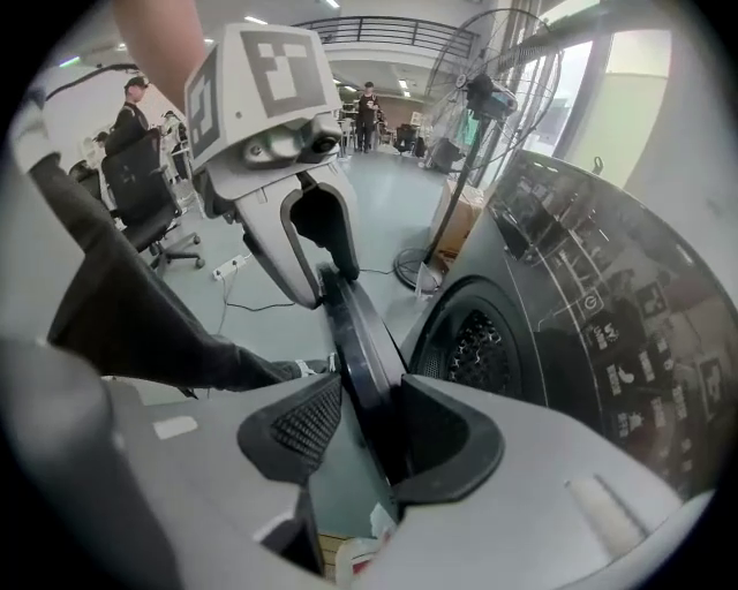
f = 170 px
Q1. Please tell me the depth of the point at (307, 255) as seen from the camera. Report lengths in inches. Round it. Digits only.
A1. 45

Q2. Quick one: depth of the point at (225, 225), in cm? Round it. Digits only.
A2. 123

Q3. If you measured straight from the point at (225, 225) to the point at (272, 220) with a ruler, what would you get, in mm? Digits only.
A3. 1755

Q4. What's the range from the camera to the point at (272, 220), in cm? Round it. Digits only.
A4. 10

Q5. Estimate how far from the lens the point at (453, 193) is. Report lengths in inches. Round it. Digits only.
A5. 29

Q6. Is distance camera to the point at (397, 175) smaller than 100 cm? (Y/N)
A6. N

